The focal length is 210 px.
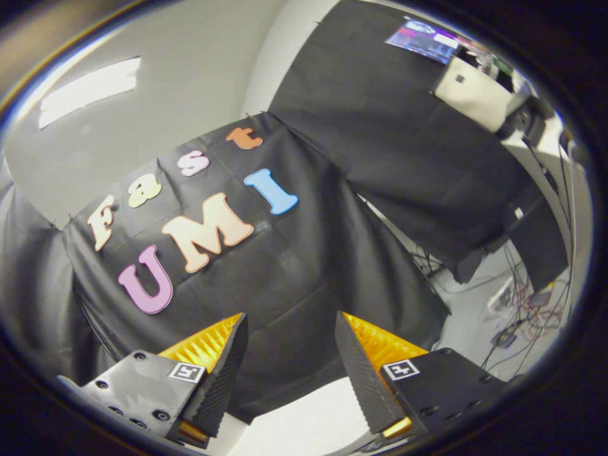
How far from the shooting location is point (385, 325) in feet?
2.323

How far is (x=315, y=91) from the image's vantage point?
35.11 inches

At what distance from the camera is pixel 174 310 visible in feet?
2.129

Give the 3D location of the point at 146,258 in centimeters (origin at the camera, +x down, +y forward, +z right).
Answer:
(14.8, 71.4, -69.1)

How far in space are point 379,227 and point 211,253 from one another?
76.5 cm

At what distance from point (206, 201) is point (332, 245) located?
2.028 ft

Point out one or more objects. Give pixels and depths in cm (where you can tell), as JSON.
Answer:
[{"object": "lit screen", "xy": [423, 38]}, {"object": "white box", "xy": [477, 94]}, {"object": "ceiling light", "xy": [90, 88]}, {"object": "black cloth wall", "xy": [290, 266], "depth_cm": 79.9}]

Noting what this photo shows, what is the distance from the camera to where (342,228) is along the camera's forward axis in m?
0.925

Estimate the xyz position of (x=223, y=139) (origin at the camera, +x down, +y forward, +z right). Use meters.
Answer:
(-0.657, 1.140, -0.500)

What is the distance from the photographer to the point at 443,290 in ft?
3.124

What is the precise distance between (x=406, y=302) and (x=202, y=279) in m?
0.856

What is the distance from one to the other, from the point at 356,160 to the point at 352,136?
146 mm

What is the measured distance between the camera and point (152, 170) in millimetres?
949

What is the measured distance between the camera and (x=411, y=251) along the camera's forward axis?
101.6 cm

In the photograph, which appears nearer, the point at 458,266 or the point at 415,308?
the point at 415,308

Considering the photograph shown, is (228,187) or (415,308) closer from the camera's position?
(415,308)

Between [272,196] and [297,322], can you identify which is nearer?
[297,322]

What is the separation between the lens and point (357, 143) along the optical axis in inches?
37.01
